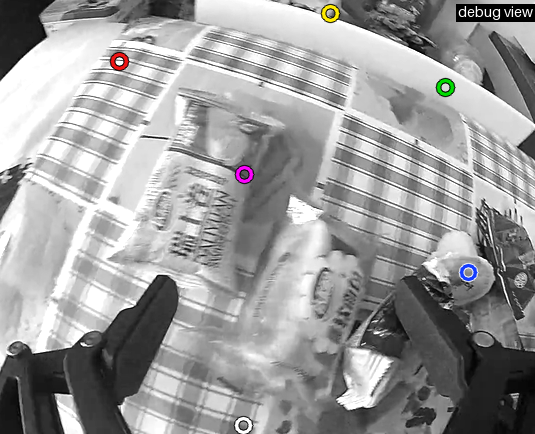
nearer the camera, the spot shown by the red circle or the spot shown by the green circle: The spot shown by the red circle.
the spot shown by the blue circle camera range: 0.14 metres.
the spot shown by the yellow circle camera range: 0.30 metres.
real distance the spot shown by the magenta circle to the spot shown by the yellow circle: 0.30 metres.
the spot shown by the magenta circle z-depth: 0.14 metres.
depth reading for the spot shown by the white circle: 0.12 metres.
